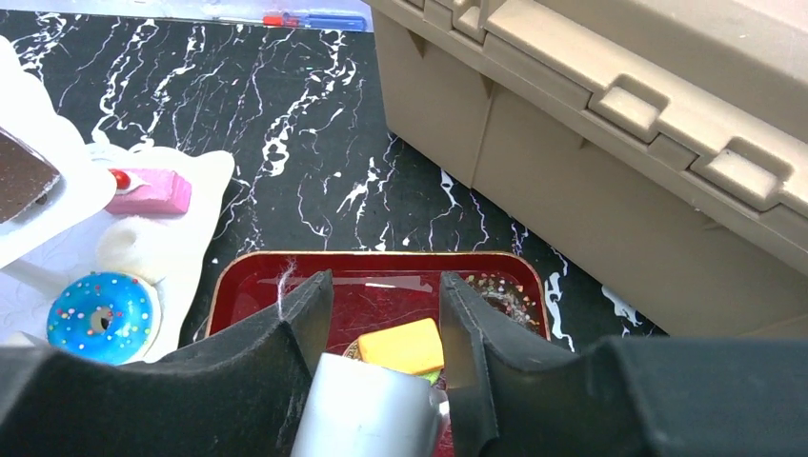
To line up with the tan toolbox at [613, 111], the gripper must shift right.
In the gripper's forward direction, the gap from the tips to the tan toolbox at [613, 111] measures 68 millimeters.
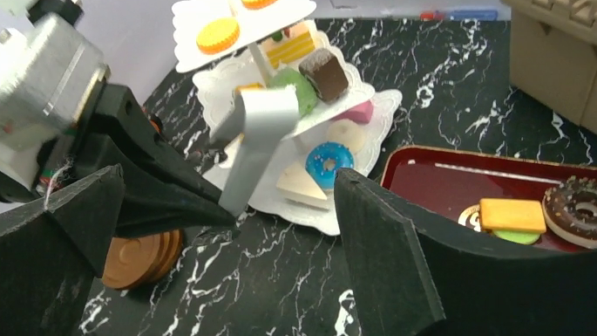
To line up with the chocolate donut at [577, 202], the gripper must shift right.
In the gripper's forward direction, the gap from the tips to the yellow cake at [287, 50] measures 324 millimeters.
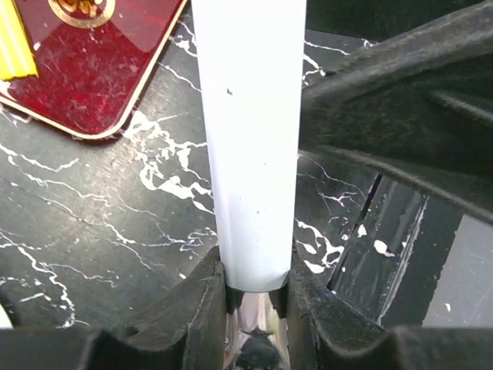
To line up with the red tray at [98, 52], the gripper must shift left.
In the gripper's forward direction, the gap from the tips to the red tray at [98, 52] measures 250 millimeters.
